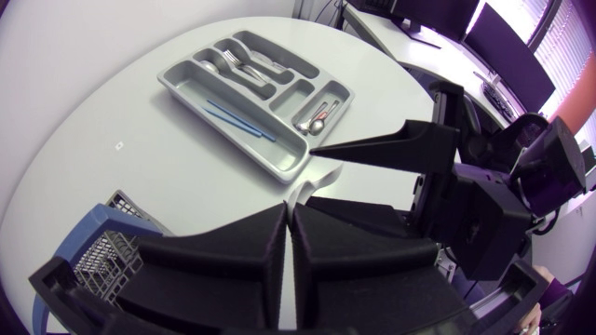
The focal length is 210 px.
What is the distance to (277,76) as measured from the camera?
1.543 ft

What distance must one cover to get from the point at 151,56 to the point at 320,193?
599 mm

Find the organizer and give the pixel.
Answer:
(290, 167)

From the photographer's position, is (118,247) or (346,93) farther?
(346,93)

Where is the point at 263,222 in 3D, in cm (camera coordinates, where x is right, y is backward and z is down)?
(-0.9, -7.1, 2.5)

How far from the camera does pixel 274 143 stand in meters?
0.391

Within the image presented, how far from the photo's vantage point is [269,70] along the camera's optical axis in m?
0.473

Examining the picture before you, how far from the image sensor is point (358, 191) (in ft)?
1.215

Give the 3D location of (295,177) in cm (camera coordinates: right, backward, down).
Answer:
(1.1, -36.5, 4.4)

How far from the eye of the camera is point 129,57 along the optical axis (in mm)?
453

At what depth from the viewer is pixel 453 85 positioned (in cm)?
10.2

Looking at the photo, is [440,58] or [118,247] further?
[440,58]

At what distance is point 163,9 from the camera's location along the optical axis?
447mm

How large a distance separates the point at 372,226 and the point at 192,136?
0.352m

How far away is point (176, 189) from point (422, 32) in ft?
5.066

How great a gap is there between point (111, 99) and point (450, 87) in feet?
2.076

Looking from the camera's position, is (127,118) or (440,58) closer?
(127,118)

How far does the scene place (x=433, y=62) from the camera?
79.7cm
